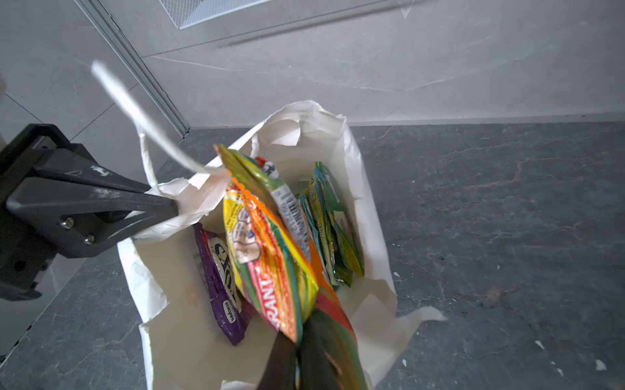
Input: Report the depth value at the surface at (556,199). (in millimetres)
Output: 333
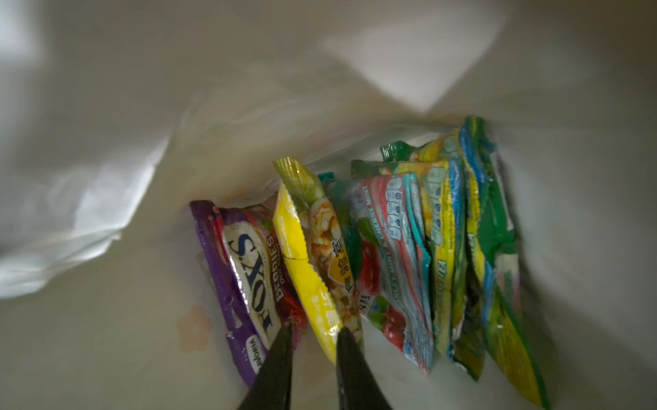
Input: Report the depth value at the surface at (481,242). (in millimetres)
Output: 118
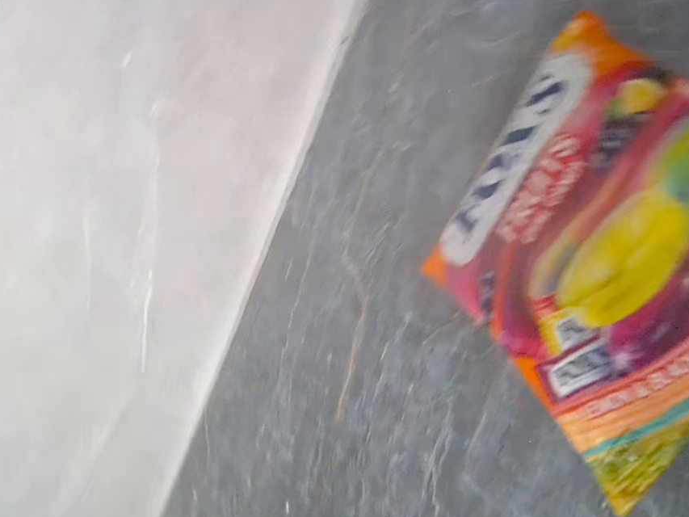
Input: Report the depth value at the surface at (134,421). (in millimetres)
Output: 534
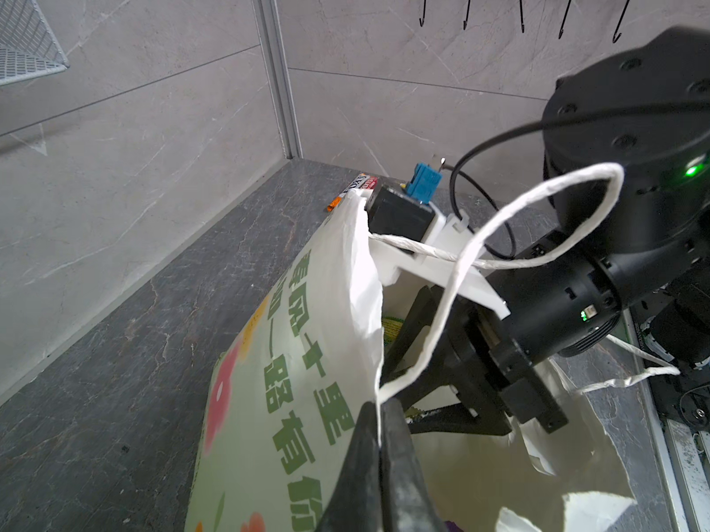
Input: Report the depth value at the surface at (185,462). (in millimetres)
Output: 336
